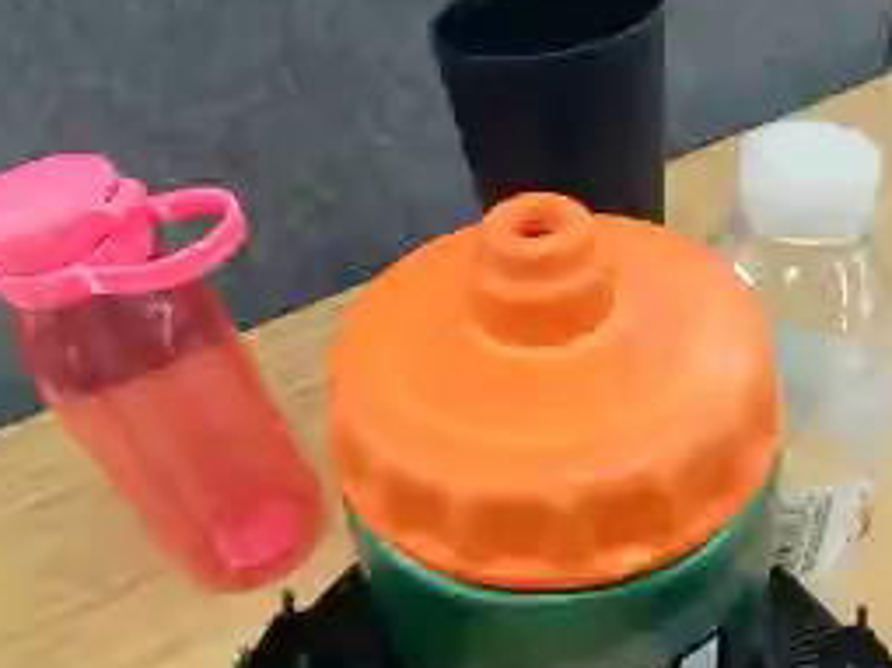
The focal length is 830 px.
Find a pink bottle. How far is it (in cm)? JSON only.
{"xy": [131, 347], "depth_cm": 26.1}
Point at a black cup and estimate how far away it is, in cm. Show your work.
Pixel: (557, 19)
Opposite edges: (449, 94), (662, 94)
Size in pixels = 662 - 449 = 213 px
Physical size ≈ 7.7 cm
Distance = focal length * physical size / size in pixels = 830 * 7.7 / 213 = 30.0 cm
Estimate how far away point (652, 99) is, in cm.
30.6
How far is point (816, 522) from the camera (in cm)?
19.1
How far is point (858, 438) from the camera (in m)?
0.184
